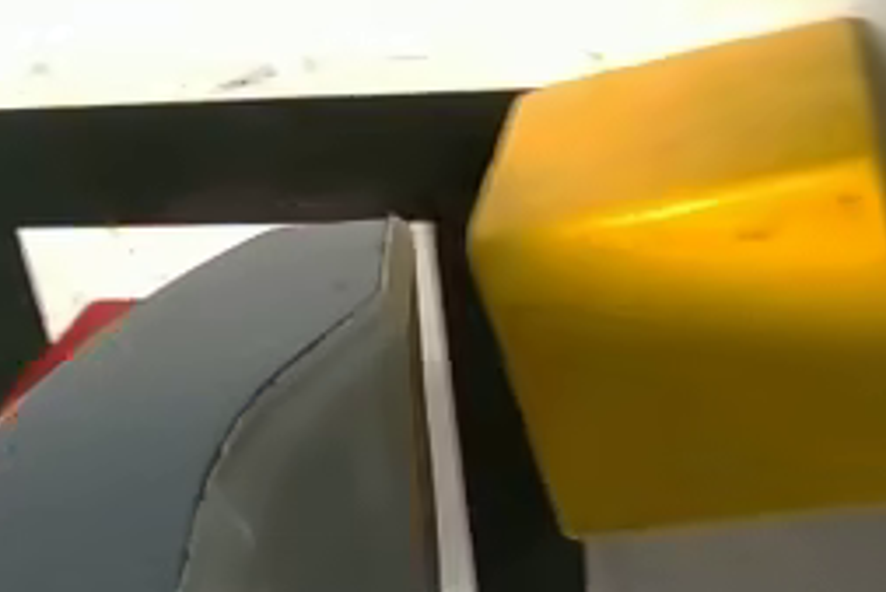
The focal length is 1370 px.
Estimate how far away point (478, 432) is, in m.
0.202
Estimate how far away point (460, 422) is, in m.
0.202
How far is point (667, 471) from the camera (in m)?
0.150
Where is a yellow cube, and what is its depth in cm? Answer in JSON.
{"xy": [684, 253], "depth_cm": 13.5}
